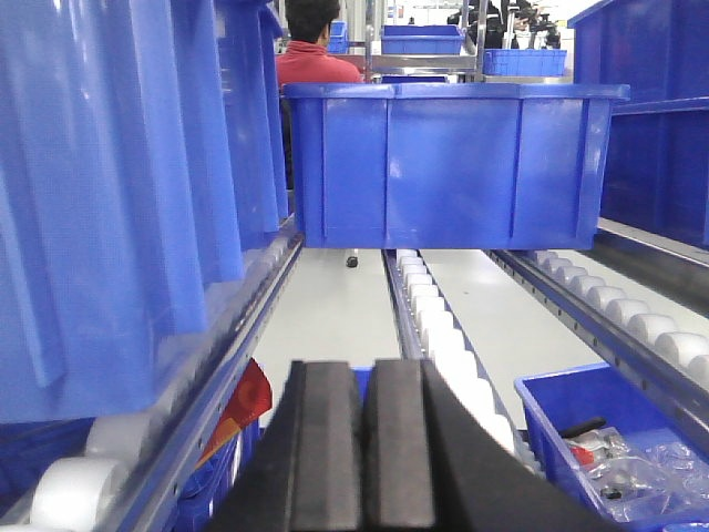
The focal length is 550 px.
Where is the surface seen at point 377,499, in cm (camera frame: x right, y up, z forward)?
(0.3, -3.5, 7.7)

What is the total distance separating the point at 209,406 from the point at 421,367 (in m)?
0.228

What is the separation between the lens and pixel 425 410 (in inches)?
3.73

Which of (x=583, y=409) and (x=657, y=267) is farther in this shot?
(x=583, y=409)

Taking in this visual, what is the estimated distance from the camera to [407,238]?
60.5cm

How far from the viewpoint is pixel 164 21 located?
21.4 cm

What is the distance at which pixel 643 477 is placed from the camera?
34.46 inches

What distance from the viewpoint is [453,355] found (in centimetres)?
35.5

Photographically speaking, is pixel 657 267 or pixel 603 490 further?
pixel 603 490

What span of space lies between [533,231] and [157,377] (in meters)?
0.464

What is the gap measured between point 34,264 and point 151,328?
48 millimetres

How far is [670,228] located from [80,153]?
62.9 cm

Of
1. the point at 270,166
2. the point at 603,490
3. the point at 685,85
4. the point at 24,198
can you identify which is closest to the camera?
the point at 24,198

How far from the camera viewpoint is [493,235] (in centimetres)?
59.6

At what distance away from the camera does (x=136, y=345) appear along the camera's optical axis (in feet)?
0.686

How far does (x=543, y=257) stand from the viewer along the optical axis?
23.26 inches

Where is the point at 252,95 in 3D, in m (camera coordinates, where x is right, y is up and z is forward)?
(-0.085, 0.129, 0.457)

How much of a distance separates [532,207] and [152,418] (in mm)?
452

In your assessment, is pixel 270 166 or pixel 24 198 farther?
pixel 270 166

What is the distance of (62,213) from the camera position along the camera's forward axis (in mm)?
193

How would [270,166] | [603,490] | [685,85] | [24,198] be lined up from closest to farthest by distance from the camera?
[24,198] < [270,166] < [685,85] < [603,490]

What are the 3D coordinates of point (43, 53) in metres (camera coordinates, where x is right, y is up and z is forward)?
(-0.101, 0.064, 0.180)
